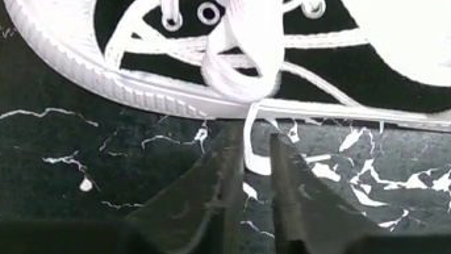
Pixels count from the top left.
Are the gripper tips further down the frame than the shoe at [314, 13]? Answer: Yes.
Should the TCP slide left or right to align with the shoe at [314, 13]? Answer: right
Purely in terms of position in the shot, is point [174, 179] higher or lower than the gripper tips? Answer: Lower.
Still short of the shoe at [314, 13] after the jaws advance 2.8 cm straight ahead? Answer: Yes.
